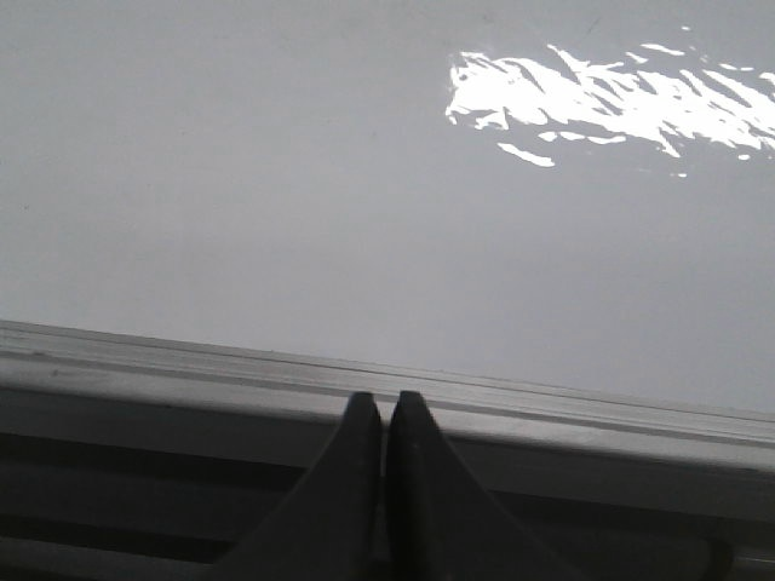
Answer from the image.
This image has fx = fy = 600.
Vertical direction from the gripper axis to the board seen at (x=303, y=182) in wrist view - up
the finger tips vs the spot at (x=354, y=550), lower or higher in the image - higher
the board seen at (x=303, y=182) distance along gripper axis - 108 mm
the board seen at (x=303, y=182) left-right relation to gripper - left
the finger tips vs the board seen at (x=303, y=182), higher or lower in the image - lower
